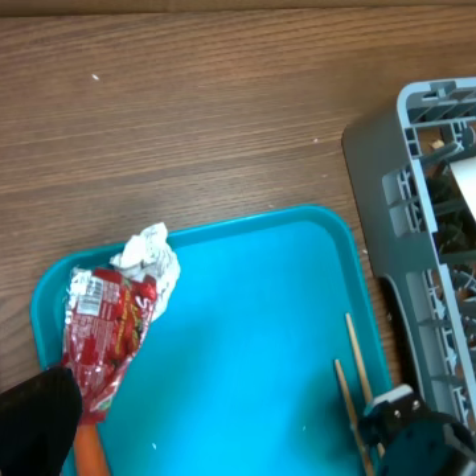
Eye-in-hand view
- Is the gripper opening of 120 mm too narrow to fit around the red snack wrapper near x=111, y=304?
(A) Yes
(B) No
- B
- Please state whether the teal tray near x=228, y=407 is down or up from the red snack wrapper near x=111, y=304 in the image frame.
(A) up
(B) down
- B
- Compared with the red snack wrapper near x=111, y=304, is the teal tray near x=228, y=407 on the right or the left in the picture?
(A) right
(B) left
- A
